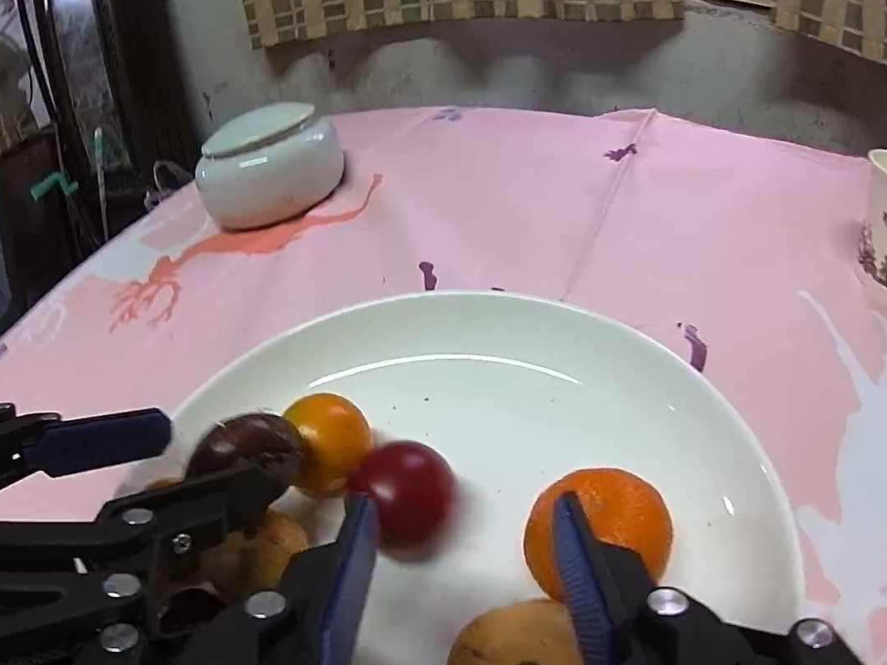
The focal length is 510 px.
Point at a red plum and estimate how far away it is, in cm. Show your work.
Position in the image: (404, 496)
Edge pixels: (380, 446), (435, 542)
Apparent size = √((435 − 380)² + (542 − 446)²) = 111 px
True size ≈ 3.8 cm
Depth = focal length × true size / apparent size = 510 × 3.8 / 111 = 17.5 cm
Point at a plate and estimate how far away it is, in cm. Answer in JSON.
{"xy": [517, 359], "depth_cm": 22.4}
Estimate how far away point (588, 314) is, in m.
0.213
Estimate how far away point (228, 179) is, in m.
0.369
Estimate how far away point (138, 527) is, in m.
0.093
